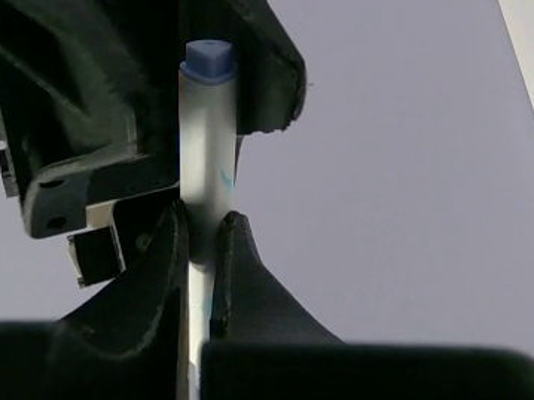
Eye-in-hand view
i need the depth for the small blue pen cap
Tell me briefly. 117mm.
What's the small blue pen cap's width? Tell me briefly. I'd put it at 11mm.
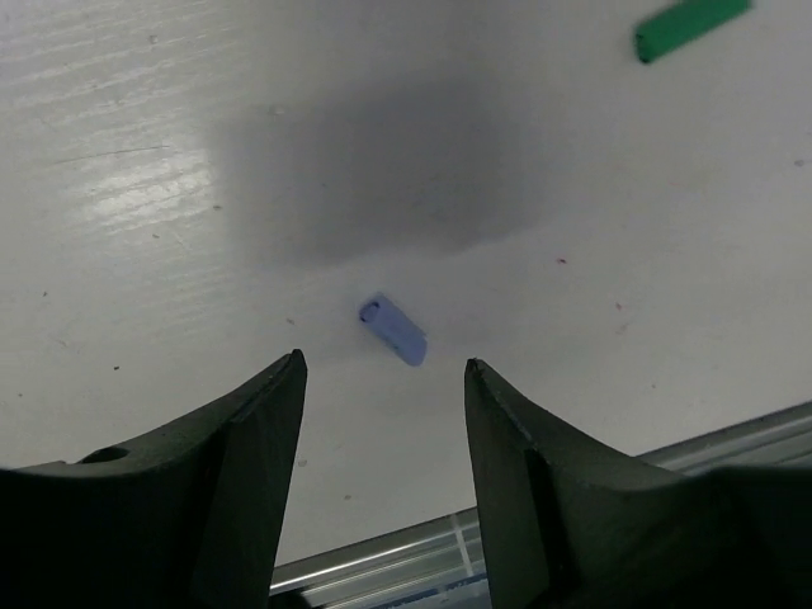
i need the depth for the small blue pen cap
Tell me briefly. 193mm.
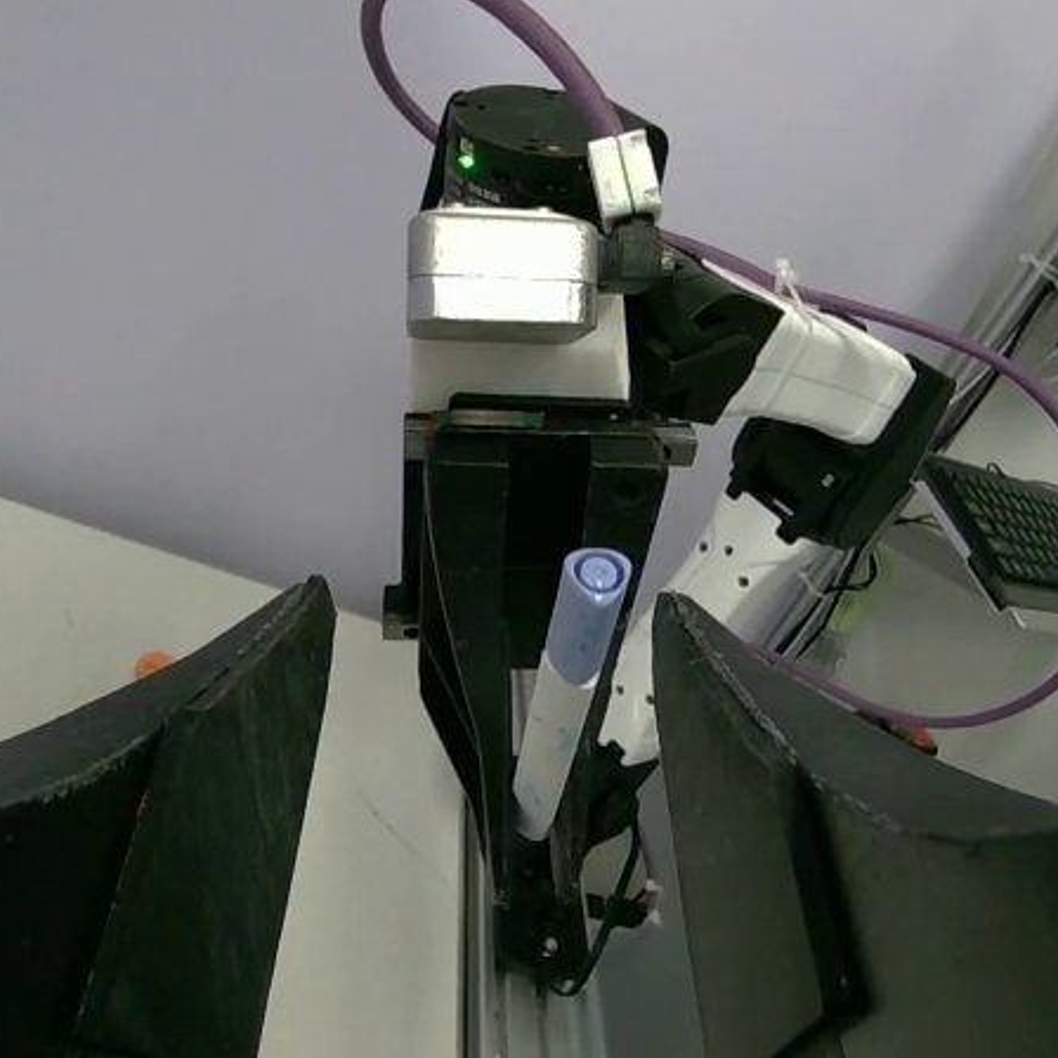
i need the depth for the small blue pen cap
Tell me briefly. 168mm.
